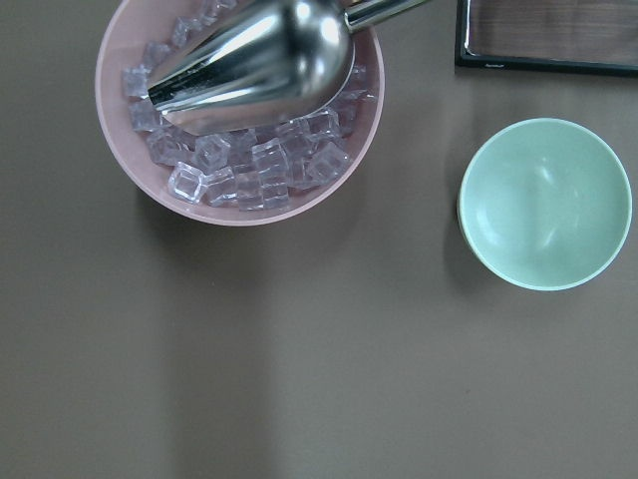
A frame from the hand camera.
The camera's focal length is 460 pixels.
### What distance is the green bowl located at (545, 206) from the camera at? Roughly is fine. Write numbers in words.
Four hundred four millimetres

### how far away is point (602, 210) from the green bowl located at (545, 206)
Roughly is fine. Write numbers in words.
Forty-four millimetres

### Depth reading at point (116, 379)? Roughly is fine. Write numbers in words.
Four hundred one millimetres

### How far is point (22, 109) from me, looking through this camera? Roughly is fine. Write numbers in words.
Four hundred seven millimetres

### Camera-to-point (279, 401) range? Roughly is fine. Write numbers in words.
Four hundred three millimetres

